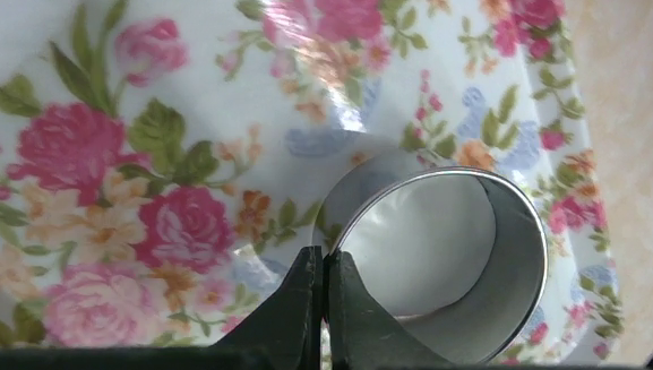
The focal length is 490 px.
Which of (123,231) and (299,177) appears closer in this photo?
(123,231)

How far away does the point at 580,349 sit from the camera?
0.28 meters

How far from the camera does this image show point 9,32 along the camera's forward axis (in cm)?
9.5

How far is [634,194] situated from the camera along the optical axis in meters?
0.27

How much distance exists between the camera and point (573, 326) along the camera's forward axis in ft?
0.90

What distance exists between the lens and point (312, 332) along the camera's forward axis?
0.08 m

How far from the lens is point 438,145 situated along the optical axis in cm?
19.0

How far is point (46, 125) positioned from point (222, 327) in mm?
84

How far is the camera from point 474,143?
0.651 ft

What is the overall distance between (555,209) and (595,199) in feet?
0.06

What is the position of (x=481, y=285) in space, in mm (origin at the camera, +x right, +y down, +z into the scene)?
(52, 34, 164)

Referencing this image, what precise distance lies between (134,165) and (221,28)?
0.05 metres

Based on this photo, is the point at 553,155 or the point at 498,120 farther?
the point at 553,155

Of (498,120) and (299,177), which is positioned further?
(498,120)

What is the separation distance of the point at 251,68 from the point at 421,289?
3.59 inches

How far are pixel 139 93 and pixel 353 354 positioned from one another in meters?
0.10

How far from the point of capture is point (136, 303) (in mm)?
150

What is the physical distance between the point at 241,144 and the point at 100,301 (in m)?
0.06

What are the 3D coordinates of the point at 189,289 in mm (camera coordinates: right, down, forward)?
(-44, 34, 157)

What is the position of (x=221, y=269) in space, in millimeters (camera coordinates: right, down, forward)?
(-35, 28, 161)

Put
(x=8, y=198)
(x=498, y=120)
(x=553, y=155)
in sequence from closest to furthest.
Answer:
(x=8, y=198) → (x=498, y=120) → (x=553, y=155)

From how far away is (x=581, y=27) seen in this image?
21.3 cm

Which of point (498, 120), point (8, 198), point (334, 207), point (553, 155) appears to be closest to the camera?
point (8, 198)
